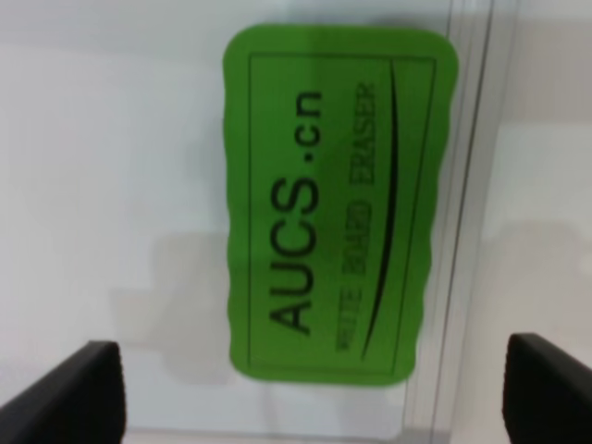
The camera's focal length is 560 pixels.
Q1. Which way is the eraser, left or right of the gripper jaws? Answer in a sentence.
A1. The eraser is positioned to the gripper's right.

Q2. Looking down the gripper's axis, how far ahead of the tips is the eraser? Answer in a sentence.
A2. Along the gripper's pointing direction, the eraser lies ahead of the fingertips by 5.9 cm.

Q3. What vertical jog, in the end effector's frame, puts the fingertips in line with the eraser? Answer in a sentence.
A3. Relative to where the jaws point in the wrist view, the eraser is 1.3 cm up.

